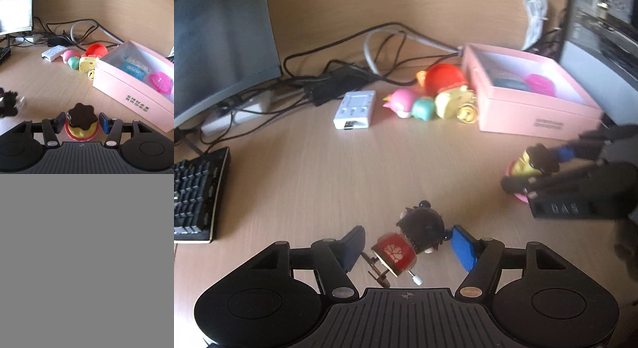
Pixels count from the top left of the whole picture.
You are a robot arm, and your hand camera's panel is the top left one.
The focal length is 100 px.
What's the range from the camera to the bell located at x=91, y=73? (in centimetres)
22.7 cm
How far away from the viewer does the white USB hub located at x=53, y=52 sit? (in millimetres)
277 mm
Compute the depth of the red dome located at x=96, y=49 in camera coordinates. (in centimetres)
26.2 cm
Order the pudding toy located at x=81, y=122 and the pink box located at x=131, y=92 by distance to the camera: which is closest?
the pudding toy
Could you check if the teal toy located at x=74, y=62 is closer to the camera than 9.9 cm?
no
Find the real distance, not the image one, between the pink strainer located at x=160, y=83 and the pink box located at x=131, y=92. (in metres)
0.134 m
